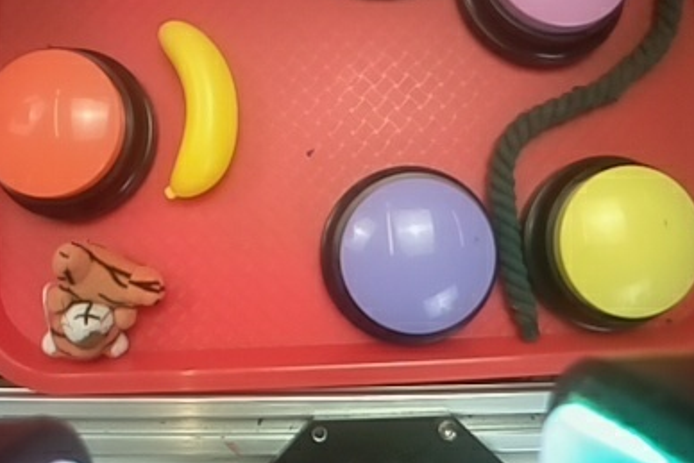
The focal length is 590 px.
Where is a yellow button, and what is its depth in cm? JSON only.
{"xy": [626, 240], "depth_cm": 27.0}
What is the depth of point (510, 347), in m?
0.290
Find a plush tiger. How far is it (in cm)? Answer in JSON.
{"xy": [99, 301], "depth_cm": 27.7}
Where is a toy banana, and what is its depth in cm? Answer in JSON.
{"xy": [199, 109], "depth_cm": 28.4}
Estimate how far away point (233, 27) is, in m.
0.305
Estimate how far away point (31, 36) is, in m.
0.305
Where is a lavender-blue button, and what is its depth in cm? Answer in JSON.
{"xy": [414, 251], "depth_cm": 26.8}
